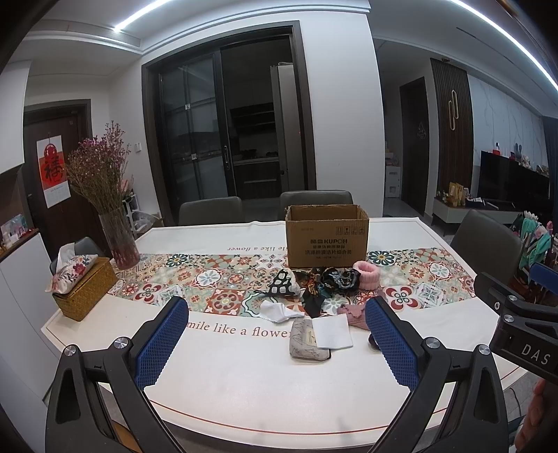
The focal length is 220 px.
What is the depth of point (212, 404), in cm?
27.5
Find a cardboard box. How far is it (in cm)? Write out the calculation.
Pixel: (330, 235)
Opposite edges: (286, 236), (367, 235)
Size in the image = √((367 − 286)² + (236 − 235)²) = 81 px
Physical size ≈ 22.7 cm
Distance = focal length × physical size ÷ size in the image = 220 × 22.7 ÷ 81 = 61.7 cm
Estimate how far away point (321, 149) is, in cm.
156.6
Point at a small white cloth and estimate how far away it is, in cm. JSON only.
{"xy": [332, 334], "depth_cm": 39.3}
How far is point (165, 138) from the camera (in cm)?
175.7
